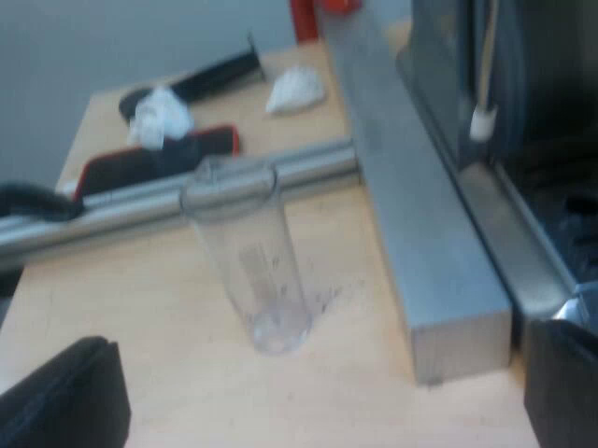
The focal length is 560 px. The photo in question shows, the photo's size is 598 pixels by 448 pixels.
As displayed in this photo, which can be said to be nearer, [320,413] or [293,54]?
[320,413]

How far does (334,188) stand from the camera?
44.2 centimetres

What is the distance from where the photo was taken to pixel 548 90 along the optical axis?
320 mm

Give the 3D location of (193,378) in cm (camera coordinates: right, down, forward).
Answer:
(-6.8, 8.5, 34.2)

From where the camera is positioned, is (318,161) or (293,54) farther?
(293,54)

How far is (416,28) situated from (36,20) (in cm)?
61.7

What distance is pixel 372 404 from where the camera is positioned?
306mm

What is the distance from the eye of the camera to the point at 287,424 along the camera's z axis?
0.31 metres

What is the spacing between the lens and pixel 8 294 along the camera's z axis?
466 mm

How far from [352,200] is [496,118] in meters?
0.13

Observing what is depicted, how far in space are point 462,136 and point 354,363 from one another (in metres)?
0.15

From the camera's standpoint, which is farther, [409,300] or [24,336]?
[24,336]

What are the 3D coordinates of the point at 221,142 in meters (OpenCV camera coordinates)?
(-0.076, -0.086, 0.506)

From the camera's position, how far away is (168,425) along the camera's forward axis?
32.3 centimetres

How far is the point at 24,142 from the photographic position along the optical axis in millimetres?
929

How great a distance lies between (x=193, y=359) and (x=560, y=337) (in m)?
0.28

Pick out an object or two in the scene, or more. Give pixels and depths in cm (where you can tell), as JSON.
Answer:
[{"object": "clear measuring glass", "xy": [247, 261]}, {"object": "rail", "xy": [140, 201], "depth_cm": 44.7}]

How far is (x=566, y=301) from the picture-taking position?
10.41 inches
